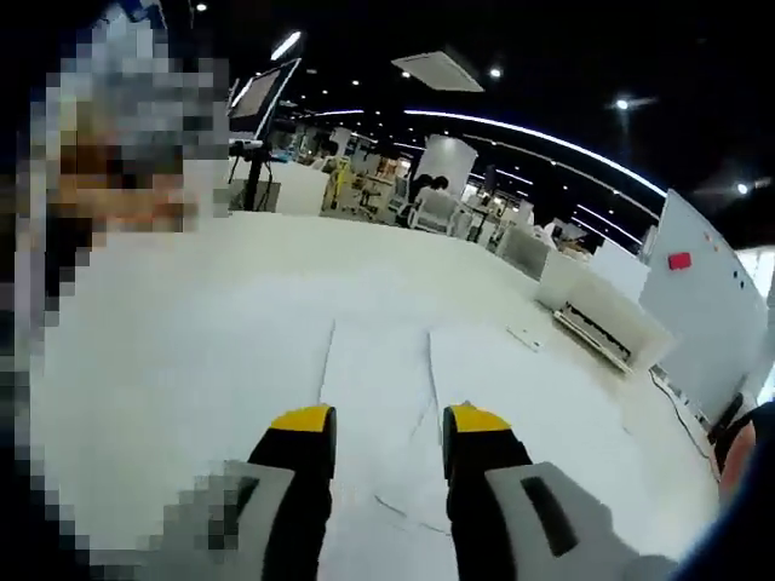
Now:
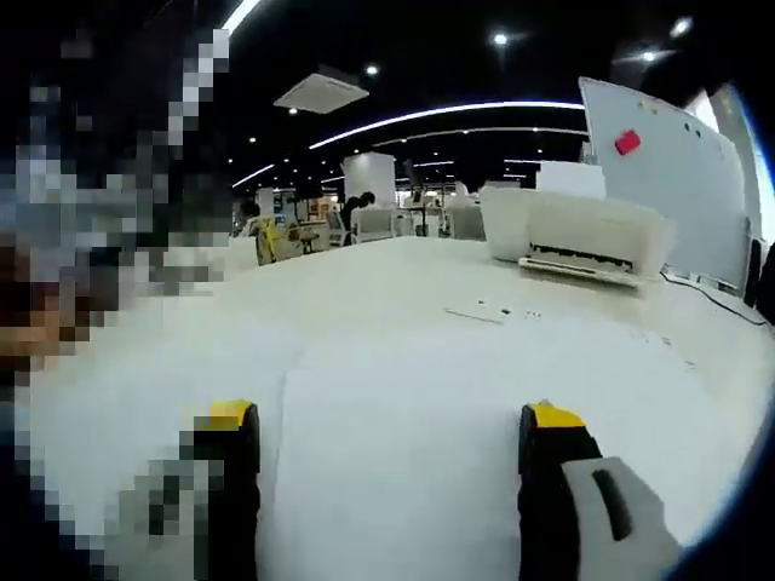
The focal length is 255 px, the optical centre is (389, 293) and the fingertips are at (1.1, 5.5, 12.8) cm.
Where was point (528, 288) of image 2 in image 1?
[552, 336]
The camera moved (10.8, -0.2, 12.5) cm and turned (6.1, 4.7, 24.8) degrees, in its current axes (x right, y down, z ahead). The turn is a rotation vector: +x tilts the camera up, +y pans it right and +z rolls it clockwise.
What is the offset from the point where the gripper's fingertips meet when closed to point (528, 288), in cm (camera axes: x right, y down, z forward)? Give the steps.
Match in image 1: (552, 336)
Lens distortion: too large to triangulate
Estimated depth ≈ 30.6 cm
Right of the camera ≈ 18.7 cm
Down from the camera ≈ -0.7 cm
From the fingertips = (right, down, depth) − fingertips = (18.7, -0.7, 30.6) − (1.1, 5.5, 12.8) = (17.6, -6.2, 17.8) cm
Between the fingers? no
